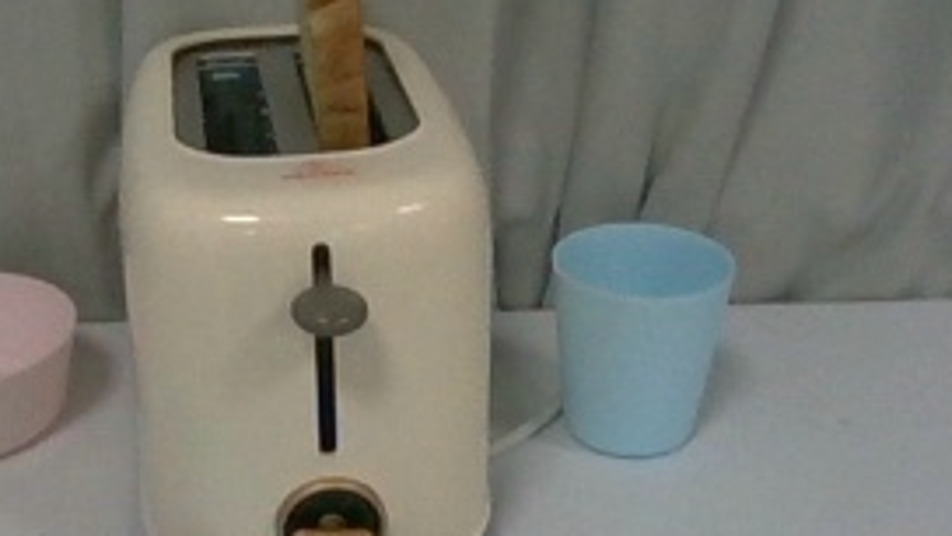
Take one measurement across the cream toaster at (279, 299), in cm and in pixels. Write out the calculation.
Real size ≈ 12.7 cm
Endpoints: (127, 299), (488, 299)
Apparent size = 488 - 127 = 361 px
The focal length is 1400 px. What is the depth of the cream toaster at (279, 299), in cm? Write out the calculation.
Distance from the camera = focal length * real size / apparent size = 1400 * 12.7 / 361 = 49.3 cm
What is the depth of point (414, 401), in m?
0.49
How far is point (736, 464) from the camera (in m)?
0.61
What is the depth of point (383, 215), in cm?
46.5
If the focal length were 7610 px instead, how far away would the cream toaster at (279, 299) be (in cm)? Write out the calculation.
Distance from the camera = focal length * real size / apparent size = 7610 * 12.7 / 361 = 267.7 cm
